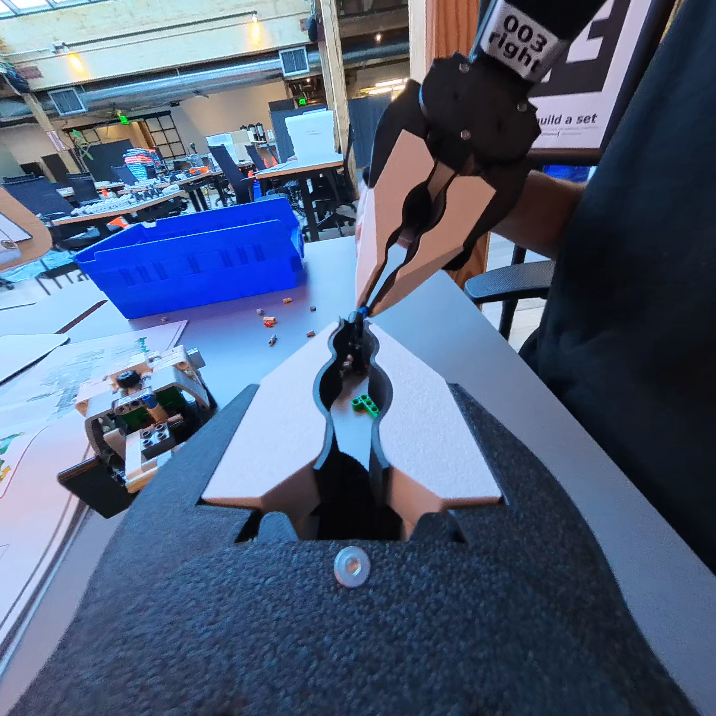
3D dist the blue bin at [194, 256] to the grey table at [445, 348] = 0.36 metres.
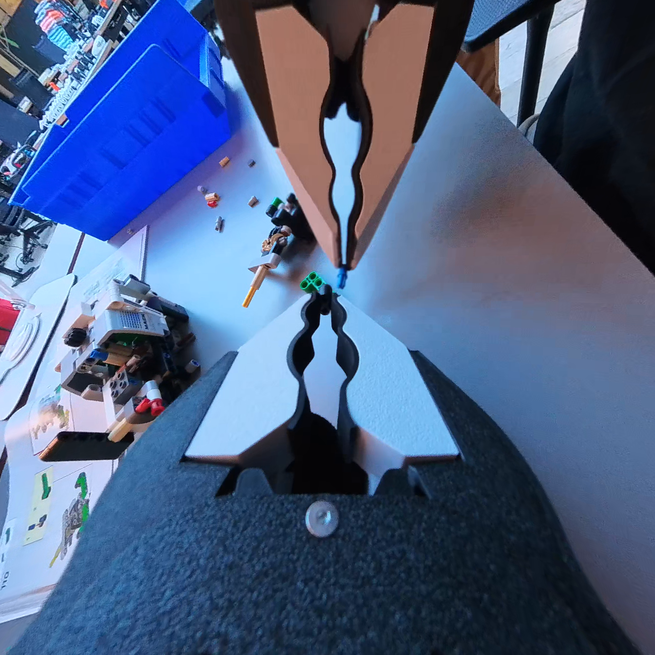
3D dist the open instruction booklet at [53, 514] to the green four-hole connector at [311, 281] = 0.30 metres.
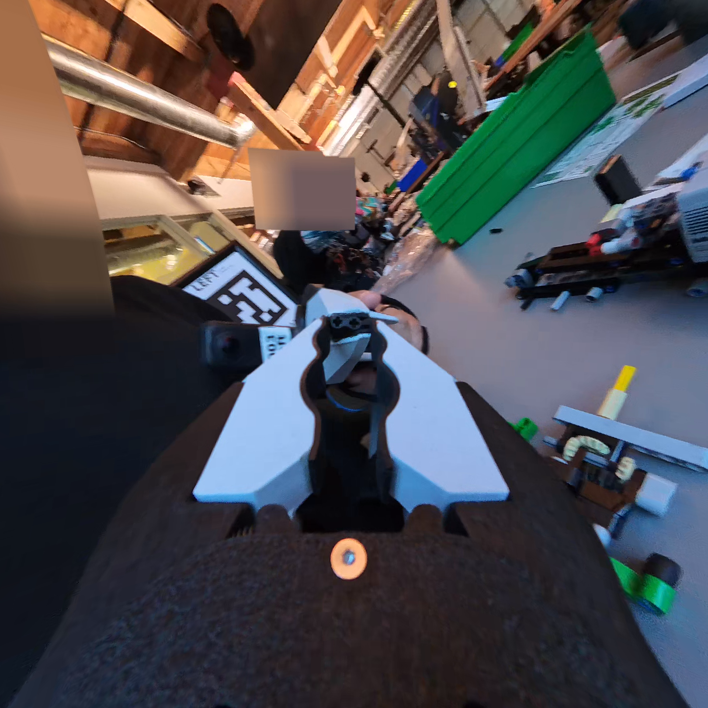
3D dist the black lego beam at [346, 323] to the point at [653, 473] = 0.15 metres.
